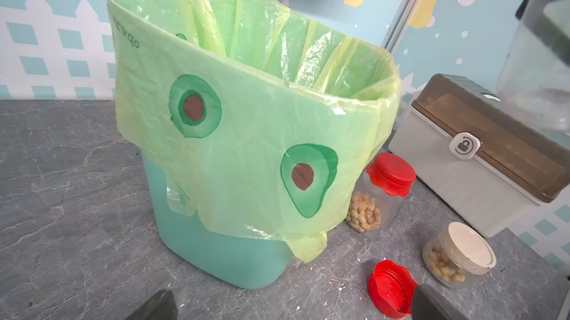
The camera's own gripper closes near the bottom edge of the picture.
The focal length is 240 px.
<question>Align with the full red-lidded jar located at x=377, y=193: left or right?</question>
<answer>Right.</answer>
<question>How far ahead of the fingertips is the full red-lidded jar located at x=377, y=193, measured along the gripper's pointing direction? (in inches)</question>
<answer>Approx. 10.0in.</answer>
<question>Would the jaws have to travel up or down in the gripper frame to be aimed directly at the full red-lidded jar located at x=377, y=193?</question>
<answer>Down.</answer>
